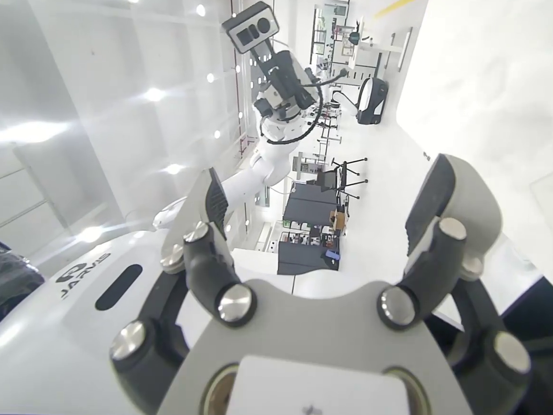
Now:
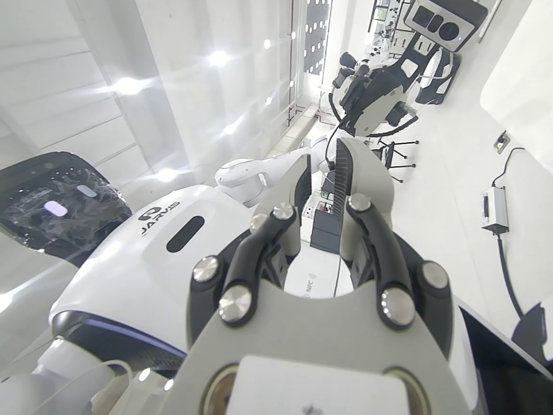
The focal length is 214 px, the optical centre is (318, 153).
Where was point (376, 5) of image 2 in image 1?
[314, 42]
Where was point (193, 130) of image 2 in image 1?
[126, 175]
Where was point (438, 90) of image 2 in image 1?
[375, 112]
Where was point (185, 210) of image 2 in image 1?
[118, 260]
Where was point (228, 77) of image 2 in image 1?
[168, 113]
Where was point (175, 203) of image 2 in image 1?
[105, 255]
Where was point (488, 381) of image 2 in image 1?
hidden
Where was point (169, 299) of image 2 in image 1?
[101, 365]
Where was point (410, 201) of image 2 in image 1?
[368, 215]
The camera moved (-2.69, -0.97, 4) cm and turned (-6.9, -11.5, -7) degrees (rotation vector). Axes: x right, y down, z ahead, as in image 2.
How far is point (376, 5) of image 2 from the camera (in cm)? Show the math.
Same point in image 1: (314, 42)
Lens distortion: small
Without the rotation = (314, 42) rotated by (6.9, 11.5, 7) degrees = (375, 7)
Parallax in y = 7 - 5 = 2 px, too small to triangulate
Depth by eye ≈ 696.4 cm
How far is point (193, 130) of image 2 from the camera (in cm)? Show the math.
Same point in image 1: (126, 175)
Lens distortion: small
Without the rotation = (126, 175) rotated by (6.9, 11.5, 7) degrees = (193, 130)
Parallax in x = 193 - 193 = 0 px, too small to triangulate
Depth by eye ≈ 490.5 cm
